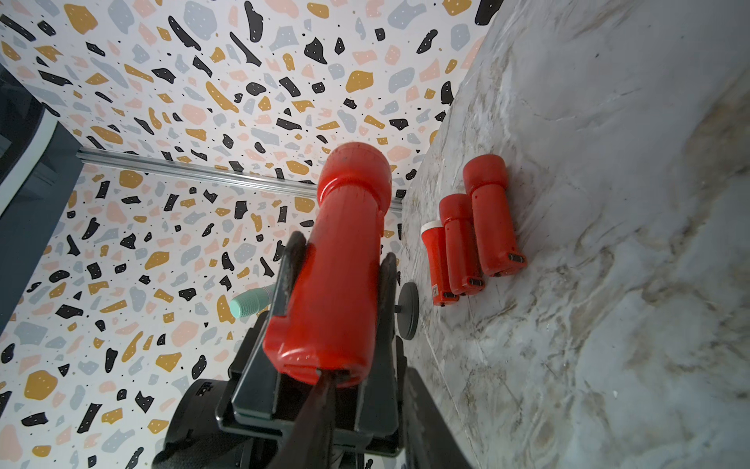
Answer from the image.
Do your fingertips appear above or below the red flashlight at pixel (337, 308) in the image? below
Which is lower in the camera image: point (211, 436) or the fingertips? point (211, 436)
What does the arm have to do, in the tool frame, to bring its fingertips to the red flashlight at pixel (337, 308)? left: 0.5 inches, up: 0.9 inches, forward: 0.4 inches
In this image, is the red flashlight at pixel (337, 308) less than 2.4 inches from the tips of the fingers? yes
